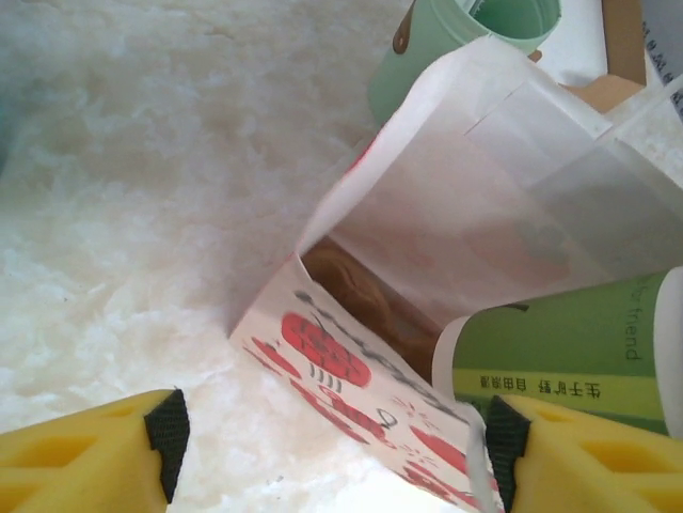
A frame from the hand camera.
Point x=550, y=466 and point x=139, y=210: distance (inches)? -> 14.2
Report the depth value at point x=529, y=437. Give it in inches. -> 3.0
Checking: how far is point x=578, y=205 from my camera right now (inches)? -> 7.8
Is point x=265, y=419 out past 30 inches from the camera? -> Nope.
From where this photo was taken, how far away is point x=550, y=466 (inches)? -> 2.7
